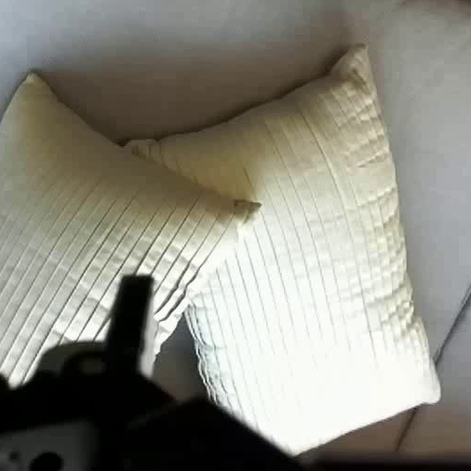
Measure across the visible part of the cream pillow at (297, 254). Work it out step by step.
Real size ≈ 37.1 cm
Endpoints: (251, 109), (354, 429)
Size in pixels = sqrt((354 - 251)^2 + (429 - 109)^2) = 336 px
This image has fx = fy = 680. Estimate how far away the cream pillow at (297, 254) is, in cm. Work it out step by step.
Depth = focal length * real size / size in pixels = 680 * 37.1 / 336 = 75.1 cm
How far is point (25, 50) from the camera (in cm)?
70.6
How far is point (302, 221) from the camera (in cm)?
67.3
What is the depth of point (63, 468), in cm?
11.6
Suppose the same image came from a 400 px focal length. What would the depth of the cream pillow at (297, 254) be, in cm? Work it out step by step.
Depth = focal length * real size / size in pixels = 400 * 37.1 / 336 = 44.2 cm
